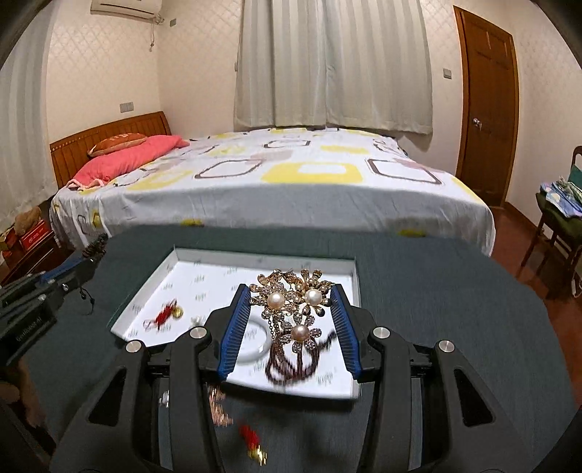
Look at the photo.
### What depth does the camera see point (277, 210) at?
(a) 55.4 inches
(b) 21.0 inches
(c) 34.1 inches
b

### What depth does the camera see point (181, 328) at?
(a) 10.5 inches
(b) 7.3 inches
a

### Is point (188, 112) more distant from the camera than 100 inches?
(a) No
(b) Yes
a

